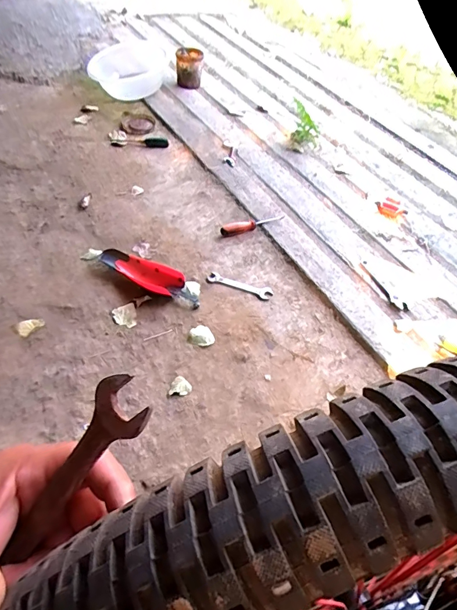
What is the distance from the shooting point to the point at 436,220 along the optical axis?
4.271 ft

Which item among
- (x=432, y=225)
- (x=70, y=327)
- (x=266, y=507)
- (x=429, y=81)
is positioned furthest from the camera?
(x=429, y=81)

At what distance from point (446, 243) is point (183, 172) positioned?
2.807 ft

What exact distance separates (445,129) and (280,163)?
86.9 centimetres

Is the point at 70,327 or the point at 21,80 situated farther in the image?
the point at 21,80

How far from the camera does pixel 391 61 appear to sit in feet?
7.308

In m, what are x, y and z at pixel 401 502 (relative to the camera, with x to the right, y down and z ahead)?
(0.050, 0.057, 0.115)

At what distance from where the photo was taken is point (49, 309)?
0.981 meters

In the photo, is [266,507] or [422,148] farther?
[422,148]

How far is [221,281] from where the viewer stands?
1.087 meters

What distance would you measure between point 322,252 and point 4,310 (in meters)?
0.845

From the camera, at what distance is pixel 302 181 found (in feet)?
4.469

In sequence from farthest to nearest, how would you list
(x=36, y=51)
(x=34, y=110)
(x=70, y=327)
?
(x=36, y=51) > (x=34, y=110) > (x=70, y=327)

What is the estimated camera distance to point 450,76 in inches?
85.44

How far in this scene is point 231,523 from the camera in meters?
0.119

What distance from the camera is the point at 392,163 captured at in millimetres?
1485

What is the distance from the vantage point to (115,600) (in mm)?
121

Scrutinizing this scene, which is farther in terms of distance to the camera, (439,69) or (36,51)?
(439,69)

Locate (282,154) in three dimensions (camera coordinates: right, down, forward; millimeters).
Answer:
(195, -539, 1458)

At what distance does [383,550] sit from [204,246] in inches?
42.75

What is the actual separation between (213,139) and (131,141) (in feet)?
0.966

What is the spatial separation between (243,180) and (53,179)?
2.002ft

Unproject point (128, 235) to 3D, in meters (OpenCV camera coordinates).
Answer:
(-0.287, -0.200, 1.172)
